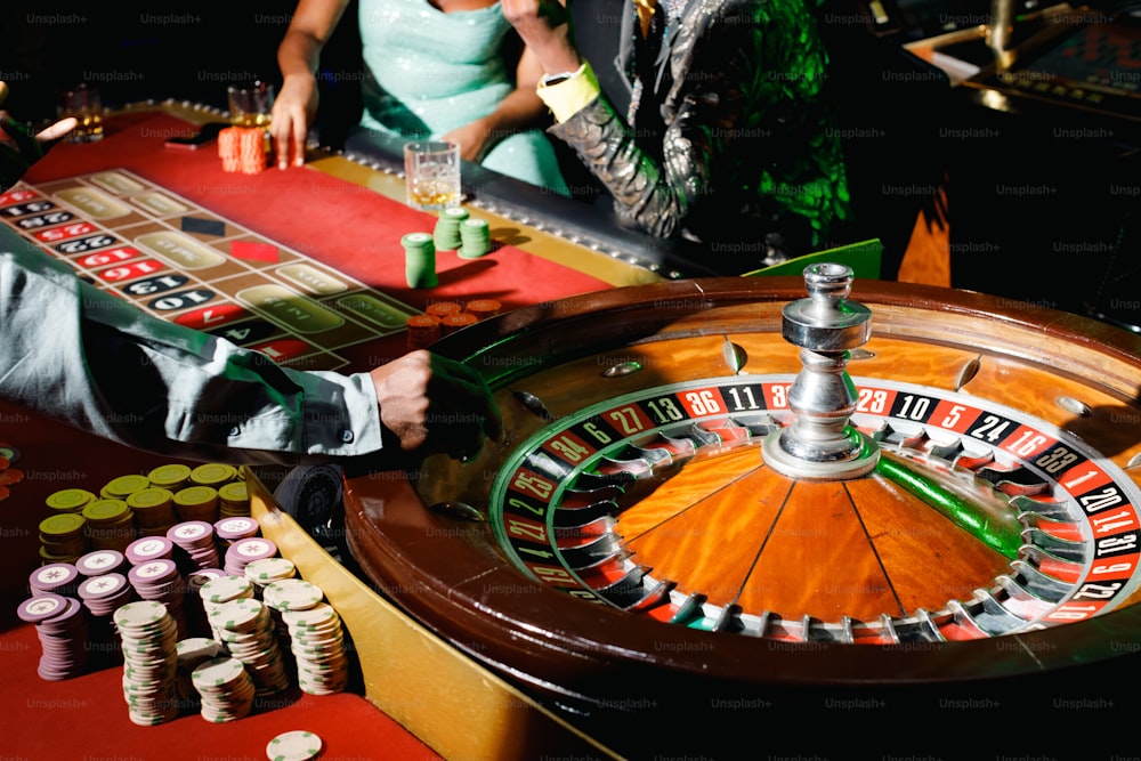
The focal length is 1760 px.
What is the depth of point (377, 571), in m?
1.063
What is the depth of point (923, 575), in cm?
112.1
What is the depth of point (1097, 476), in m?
1.210
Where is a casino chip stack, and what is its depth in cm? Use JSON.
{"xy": [148, 662], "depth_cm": 106.5}
